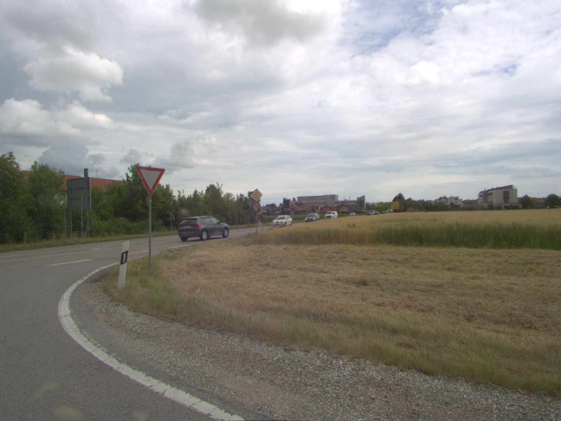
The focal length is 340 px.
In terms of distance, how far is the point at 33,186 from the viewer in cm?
3282

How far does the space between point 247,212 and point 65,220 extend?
37394mm

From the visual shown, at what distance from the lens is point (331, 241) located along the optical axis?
1709cm

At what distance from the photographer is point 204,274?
914 cm

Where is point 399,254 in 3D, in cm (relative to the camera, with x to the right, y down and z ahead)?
(438, 155, 1291)

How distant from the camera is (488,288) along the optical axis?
729cm

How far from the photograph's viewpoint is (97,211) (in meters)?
37.7

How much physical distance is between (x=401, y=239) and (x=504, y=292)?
32.7 ft

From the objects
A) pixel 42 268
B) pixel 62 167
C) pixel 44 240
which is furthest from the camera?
pixel 62 167

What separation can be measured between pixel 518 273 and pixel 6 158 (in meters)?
34.2

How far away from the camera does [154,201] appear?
4217cm

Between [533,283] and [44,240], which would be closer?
[533,283]

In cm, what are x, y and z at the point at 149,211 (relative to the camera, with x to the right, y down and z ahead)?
(-1670, 14, 4321)

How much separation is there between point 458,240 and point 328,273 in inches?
338

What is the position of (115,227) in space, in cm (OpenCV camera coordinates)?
(-1788, 179, 3646)

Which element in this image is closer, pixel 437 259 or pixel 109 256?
pixel 437 259

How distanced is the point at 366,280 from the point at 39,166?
41045 mm

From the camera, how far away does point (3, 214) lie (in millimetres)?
25841

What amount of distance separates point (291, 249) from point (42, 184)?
1231 inches

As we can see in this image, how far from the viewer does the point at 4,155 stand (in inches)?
1066

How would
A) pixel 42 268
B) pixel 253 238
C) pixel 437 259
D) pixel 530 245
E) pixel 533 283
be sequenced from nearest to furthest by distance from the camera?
1. pixel 533 283
2. pixel 42 268
3. pixel 437 259
4. pixel 530 245
5. pixel 253 238

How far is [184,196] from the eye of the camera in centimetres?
5341

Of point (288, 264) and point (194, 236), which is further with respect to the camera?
point (194, 236)
